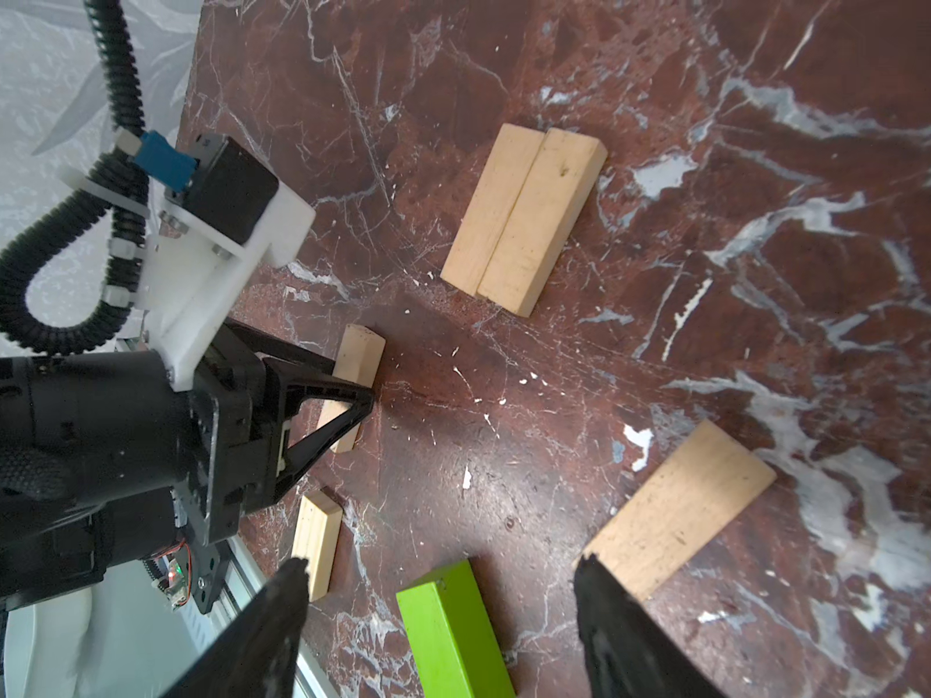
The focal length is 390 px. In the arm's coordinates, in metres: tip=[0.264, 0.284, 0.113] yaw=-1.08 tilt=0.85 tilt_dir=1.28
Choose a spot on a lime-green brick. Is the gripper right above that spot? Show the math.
Lime-green brick: pixel (448, 629)
Spot straight below the gripper: (577, 489)
Offset right in the image ≈ -0.051 m
Offset up in the image ≈ -0.060 m
Image right, in the arm's axes = (cos(yaw), sin(yaw)) = (cos(-1.08), sin(-1.08)) = (0.471, -0.882)
Image up, in the arm's axes = (-sin(yaw), cos(yaw)) = (0.882, 0.471)
Move = offset right * image right + offset up * image up = -0.051 * (0.471, -0.882) + (-0.060) * (0.882, 0.471) = (-0.077, 0.017) m
Goal = tip + move = (0.264, 0.284) + (-0.077, 0.017) = (0.187, 0.301) m
Length of the move = sqrt((-0.077)^2 + 0.017^2) = 0.079 m
Lined up (within 0.02 m)? 0.079 >= 0.02, so no
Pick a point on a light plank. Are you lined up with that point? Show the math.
Light plank: pixel (518, 141)
Spot straight below the gripper: (577, 489)
Offset right in the image ≈ -0.014 m
Offset up in the image ≈ 0.149 m
Image right, in the arm's axes = (cos(yaw), sin(yaw)) = (cos(-1.08), sin(-1.08)) = (0.471, -0.882)
Image up, in the arm's axes = (-sin(yaw), cos(yaw)) = (0.882, 0.471)
Move = offset right * image right + offset up * image up = -0.014 * (0.471, -0.882) + 0.149 * (0.882, 0.471) = (0.125, 0.083) m
Goal = tip + move = (0.264, 0.284) + (0.125, 0.083) = (0.389, 0.367) m
Length of the move = sqrt(0.125^2 + 0.083^2) = 0.150 m
Lined up (within 0.02 m)? 0.150 >= 0.02, so no
